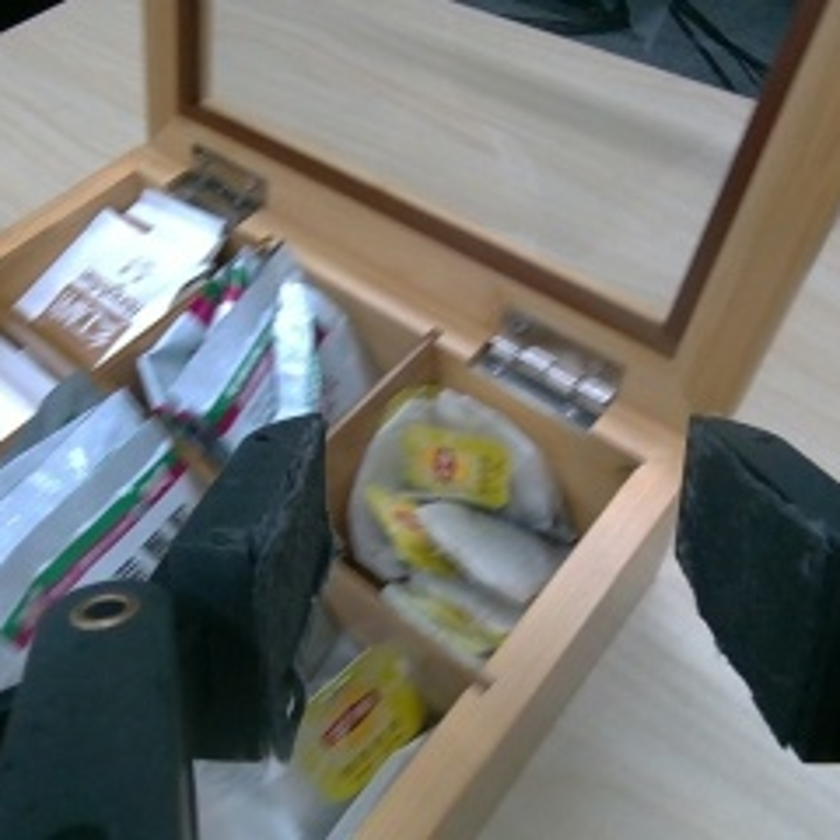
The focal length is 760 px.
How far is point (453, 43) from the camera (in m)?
0.452
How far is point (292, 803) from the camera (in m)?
0.159
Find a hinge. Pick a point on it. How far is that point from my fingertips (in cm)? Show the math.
Where the fingertips would meet: at (499, 463), depth ≈ 11.2 cm
Hinge: at (530, 358), depth ≈ 20.9 cm
Ahead = object depth − fingertip depth = 20.9 − 11.2 = 9.7 cm
Right of the fingertips ≈ 1.6 cm
Down from the fingertips ≈ -2.3 cm
Total distance = √(ahead² + right² + down²) = √(9.7² + 1.6² + (-2.3)²) = 10.1 cm
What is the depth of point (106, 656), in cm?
6.1
